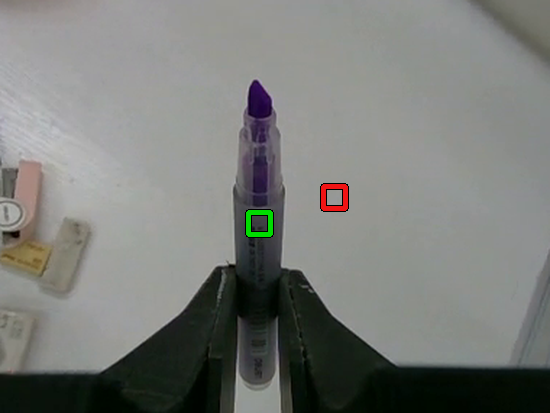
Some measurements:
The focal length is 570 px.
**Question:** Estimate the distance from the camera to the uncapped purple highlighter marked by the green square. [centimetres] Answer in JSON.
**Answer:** {"value_cm": 11.9}

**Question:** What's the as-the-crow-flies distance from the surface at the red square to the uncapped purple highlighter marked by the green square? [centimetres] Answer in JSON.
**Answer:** {"value_cm": 40.5}

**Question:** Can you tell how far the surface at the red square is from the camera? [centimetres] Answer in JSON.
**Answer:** {"value_cm": 52.0}

